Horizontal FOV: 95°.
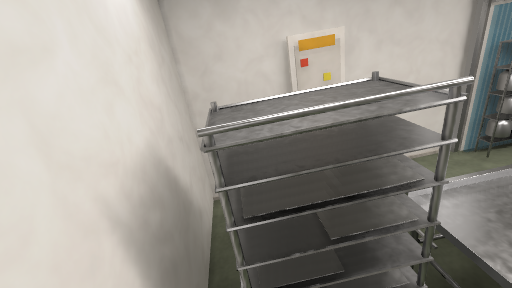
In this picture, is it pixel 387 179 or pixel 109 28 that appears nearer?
pixel 387 179

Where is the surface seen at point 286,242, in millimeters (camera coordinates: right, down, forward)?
(175, 565, 1343)

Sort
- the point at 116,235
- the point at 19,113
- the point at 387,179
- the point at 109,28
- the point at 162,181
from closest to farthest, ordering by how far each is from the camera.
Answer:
the point at 19,113, the point at 116,235, the point at 387,179, the point at 109,28, the point at 162,181

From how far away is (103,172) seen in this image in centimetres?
108.6

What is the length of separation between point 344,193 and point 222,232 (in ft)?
7.692

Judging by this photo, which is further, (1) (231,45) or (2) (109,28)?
(1) (231,45)

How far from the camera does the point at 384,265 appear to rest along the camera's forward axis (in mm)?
1417

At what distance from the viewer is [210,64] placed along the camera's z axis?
3116mm

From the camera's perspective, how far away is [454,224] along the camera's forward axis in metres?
1.650

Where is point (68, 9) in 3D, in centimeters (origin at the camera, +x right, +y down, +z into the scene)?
(-85.6, -61.4, 106.9)

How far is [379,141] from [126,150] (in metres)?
1.385

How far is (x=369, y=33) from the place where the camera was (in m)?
3.222

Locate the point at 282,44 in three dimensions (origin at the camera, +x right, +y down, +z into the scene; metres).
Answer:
(0.355, -1.331, 3.134)

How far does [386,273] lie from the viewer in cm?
161.6

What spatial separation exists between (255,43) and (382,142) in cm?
239.5

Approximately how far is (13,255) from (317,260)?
1432mm

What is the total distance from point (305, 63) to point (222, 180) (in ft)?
8.168

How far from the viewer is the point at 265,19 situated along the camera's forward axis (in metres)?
2.994

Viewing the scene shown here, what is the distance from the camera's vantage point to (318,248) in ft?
4.117

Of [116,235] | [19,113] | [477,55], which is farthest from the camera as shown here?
[477,55]

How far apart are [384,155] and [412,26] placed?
3195 millimetres

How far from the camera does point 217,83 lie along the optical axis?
3221 mm

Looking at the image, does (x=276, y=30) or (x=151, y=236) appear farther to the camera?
(x=276, y=30)
